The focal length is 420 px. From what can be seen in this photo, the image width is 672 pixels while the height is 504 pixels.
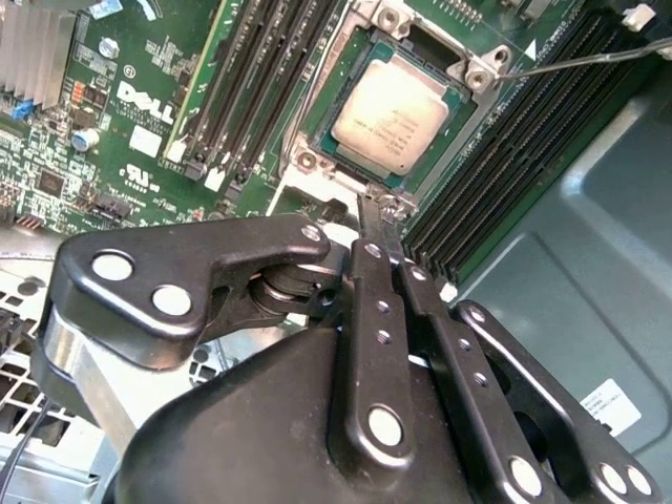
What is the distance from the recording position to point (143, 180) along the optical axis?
8.25 inches

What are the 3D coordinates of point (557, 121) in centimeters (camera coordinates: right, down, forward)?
(10.4, -6.0, 19.3)

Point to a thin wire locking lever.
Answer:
(588, 62)

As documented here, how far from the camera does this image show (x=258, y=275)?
4.26 inches

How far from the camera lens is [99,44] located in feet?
0.57

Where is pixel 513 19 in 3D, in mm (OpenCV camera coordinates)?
(75, -96, 171)

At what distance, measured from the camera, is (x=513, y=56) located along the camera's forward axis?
17.9 centimetres

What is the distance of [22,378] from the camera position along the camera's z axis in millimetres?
220

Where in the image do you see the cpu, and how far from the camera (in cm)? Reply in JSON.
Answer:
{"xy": [398, 110], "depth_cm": 18.3}

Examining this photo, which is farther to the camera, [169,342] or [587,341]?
[587,341]

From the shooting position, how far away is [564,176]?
20.7cm

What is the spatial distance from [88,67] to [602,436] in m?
0.23

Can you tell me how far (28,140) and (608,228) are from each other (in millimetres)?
268

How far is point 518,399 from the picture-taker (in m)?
0.10

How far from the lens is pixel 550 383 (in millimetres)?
101

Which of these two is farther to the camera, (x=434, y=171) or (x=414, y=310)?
(x=434, y=171)

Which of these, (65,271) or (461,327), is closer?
(65,271)

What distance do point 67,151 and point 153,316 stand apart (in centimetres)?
18.1

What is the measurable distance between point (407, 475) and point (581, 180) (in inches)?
7.42
